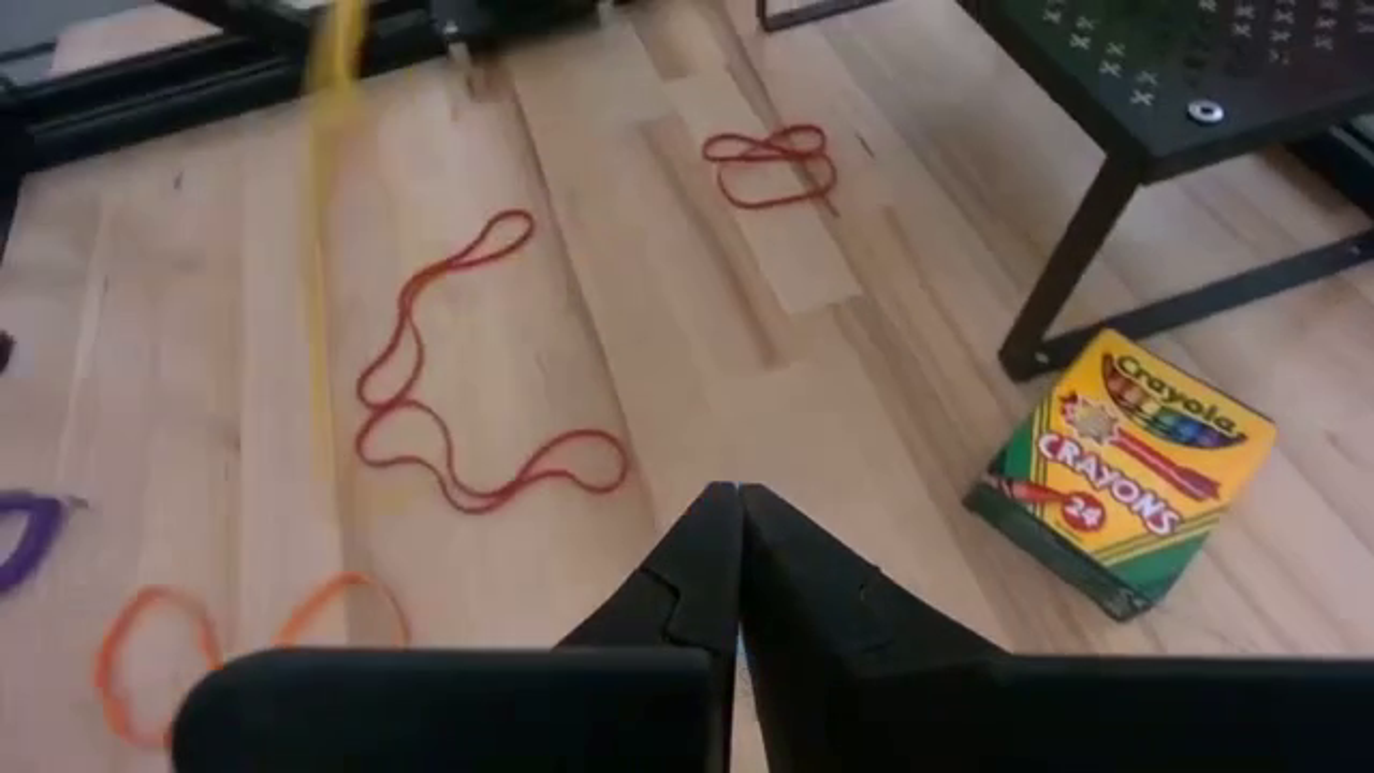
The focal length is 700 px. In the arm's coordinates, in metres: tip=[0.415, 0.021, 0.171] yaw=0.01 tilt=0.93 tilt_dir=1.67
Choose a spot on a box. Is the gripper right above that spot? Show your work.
Box: pixel (1119, 473)
Spot straight below the gripper: (765, 697)
Gap right in the picture: about 0.140 m
Gap up in the picture: about 0.073 m
Picture right, in the arm's axes = (cos(yaw), sin(yaw)) = (cos(0.01), sin(0.01)) = (1.000, 0.010)
Picture up, in the arm's axes = (-sin(yaw), cos(yaw)) = (-0.010, 1.000)
Move = gap right * picture right + gap up * picture up = 0.140 * (1.000, 0.010) + 0.073 * (-0.010, 1.000) = (0.139, 0.074) m
Target = tip + move = (0.415, 0.021) + (0.139, 0.074) = (0.554, 0.095) m
Distance to move = sqrt(0.139^2 + 0.074^2) = 0.157 m
Lined up (within 0.02 m)? 0.157 >= 0.02, so no
